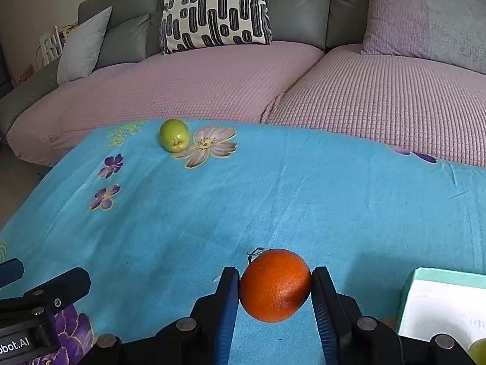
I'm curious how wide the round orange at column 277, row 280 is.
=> around 4 cm
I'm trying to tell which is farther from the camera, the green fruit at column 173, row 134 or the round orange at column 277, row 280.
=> the green fruit
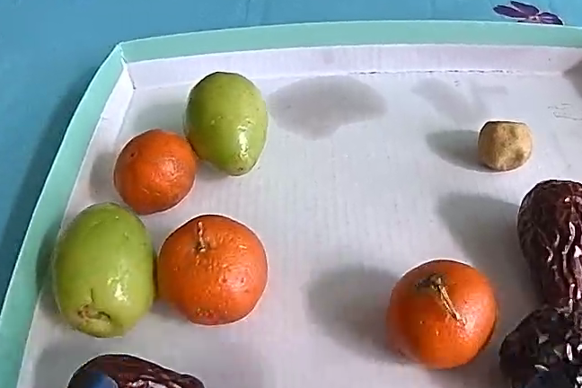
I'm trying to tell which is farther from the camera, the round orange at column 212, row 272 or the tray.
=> the tray
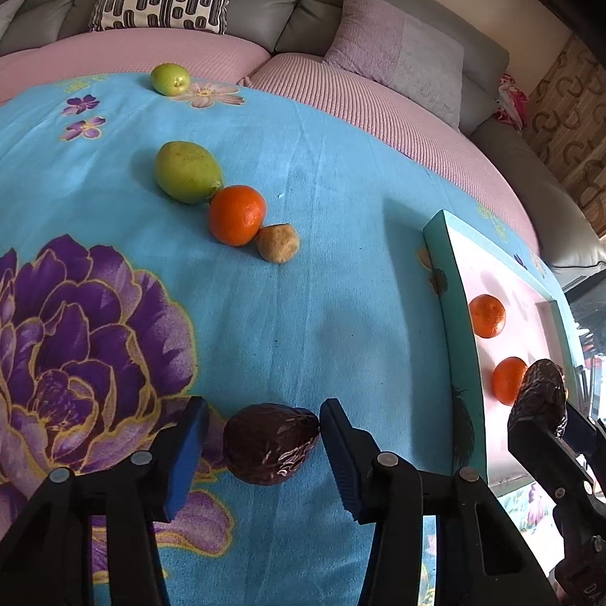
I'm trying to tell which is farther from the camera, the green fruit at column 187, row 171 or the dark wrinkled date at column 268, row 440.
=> the green fruit
